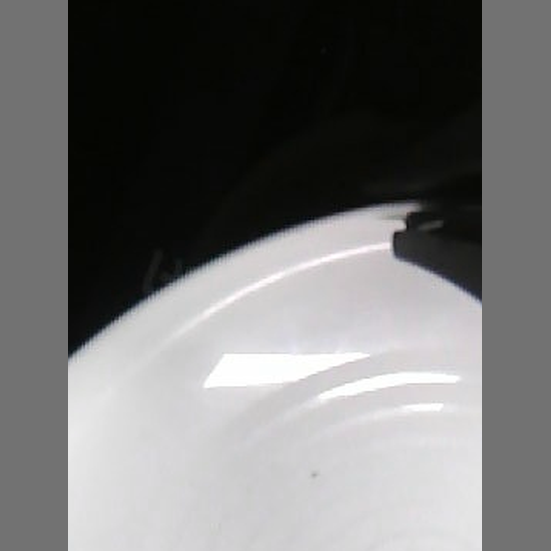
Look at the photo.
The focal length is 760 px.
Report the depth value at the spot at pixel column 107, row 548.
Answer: 14.2 centimeters.
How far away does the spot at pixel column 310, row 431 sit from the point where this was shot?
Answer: 13.8 centimeters.
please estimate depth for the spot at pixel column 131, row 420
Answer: 13.6 centimeters.
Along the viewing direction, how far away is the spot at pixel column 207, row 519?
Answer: 14.2 centimeters.
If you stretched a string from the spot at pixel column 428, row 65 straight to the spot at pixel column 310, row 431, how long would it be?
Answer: 9.2 centimeters.
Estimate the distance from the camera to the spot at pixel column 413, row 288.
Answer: 12.8 centimeters.
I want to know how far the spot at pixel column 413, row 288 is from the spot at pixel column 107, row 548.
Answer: 7.3 centimeters.
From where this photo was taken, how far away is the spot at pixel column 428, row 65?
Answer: 17.8 centimeters.
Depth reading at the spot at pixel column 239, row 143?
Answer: 18.9 centimeters.
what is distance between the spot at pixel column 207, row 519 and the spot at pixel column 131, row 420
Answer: 2.4 centimeters.
